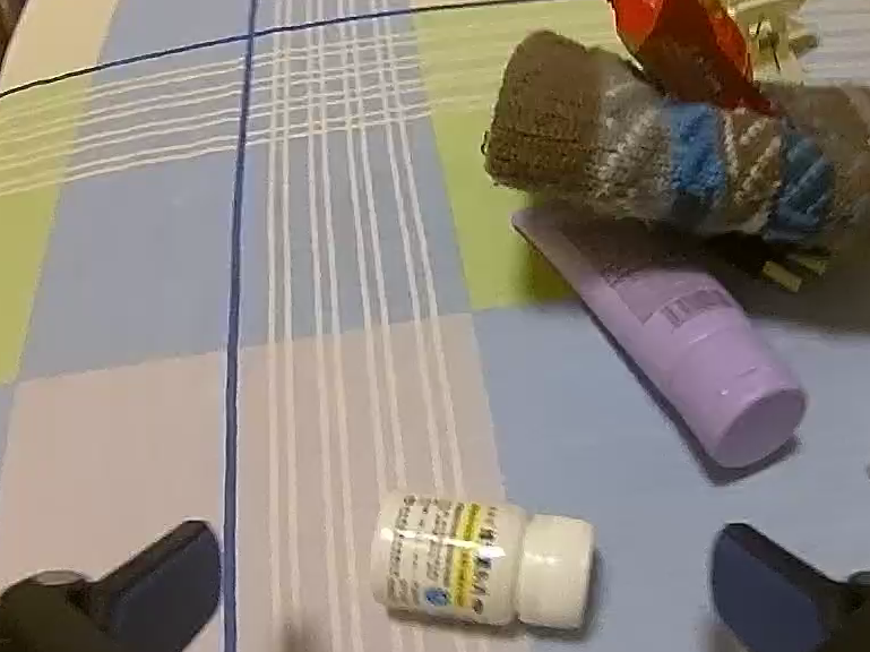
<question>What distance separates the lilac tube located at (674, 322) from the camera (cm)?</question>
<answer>20.9 cm</answer>
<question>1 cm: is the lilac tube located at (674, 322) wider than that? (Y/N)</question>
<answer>Y</answer>
